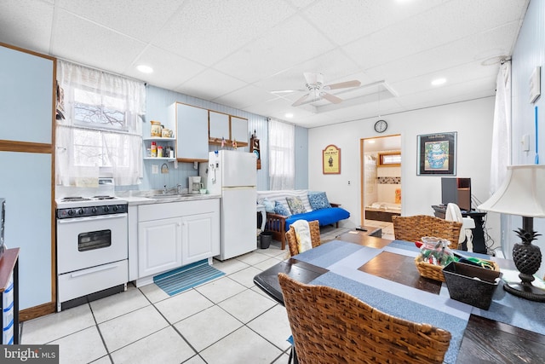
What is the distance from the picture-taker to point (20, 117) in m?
1.97

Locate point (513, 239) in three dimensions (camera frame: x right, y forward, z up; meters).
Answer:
(2.43, 2.37, -0.58)

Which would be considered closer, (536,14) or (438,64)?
(536,14)

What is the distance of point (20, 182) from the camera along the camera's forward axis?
1983 mm

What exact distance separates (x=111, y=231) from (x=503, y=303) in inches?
118

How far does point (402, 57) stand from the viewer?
2.62 metres

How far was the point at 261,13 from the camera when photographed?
1924 millimetres

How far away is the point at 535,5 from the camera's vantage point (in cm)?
164

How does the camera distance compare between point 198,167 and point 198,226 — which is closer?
point 198,226

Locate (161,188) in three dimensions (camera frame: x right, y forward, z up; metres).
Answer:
(-1.64, 3.46, -0.10)

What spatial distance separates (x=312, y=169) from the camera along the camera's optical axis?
6.20 meters

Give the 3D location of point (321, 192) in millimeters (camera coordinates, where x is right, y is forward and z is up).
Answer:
(1190, 5695, -248)

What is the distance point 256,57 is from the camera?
2617mm

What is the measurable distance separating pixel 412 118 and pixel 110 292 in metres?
5.47

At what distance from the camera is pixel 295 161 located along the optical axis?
588cm

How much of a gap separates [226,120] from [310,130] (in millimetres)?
2912

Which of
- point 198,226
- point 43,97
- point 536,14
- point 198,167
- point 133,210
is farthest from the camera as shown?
point 198,167

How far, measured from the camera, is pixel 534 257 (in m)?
0.95

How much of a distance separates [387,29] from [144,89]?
3.05 m

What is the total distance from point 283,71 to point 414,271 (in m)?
2.62

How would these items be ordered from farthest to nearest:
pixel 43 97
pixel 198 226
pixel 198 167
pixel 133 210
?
pixel 198 167 > pixel 198 226 > pixel 133 210 > pixel 43 97

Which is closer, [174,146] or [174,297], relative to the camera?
[174,297]

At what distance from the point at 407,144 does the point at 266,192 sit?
9.71ft
